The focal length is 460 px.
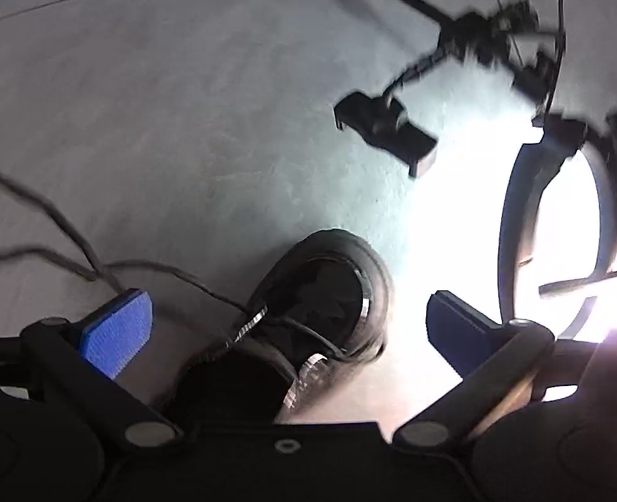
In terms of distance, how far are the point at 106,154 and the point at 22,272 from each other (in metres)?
0.137

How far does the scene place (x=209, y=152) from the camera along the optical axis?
39.2cm

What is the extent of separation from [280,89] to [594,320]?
1.156 ft

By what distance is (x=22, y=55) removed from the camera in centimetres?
41.0

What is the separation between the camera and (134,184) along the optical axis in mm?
388

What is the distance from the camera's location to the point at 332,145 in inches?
15.47

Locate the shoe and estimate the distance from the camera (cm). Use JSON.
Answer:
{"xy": [318, 293], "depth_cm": 32.1}

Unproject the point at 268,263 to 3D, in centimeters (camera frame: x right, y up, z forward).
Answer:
(-3.2, -1.0, 37.8)

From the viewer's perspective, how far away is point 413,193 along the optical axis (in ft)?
1.268

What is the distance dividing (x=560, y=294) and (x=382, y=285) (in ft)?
0.514

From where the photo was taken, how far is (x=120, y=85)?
0.403 m

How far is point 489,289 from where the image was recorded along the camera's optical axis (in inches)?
14.72

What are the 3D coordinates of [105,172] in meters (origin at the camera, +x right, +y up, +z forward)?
(-0.183, 0.068, 0.390)

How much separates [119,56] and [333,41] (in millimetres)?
213

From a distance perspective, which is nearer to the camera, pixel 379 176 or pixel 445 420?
pixel 445 420

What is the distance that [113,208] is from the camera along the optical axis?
0.385 metres

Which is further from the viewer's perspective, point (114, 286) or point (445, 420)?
point (114, 286)

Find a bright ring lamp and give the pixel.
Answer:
[562,224]

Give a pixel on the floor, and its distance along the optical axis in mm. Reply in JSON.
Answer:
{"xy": [99, 74], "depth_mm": 405}
